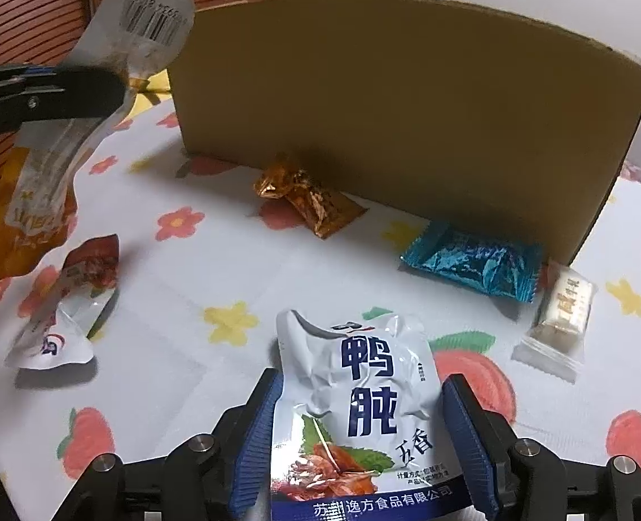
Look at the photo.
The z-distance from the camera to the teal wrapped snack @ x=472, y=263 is 0.154 metres.
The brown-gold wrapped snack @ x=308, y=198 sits 0.197 metres from the camera.
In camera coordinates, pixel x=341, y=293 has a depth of 0.160 metres.
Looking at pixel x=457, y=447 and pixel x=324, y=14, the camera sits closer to pixel x=457, y=447.
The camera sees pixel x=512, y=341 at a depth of 0.133 metres.
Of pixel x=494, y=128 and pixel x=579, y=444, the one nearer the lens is pixel x=579, y=444.
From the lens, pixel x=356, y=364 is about 0.108 metres away.
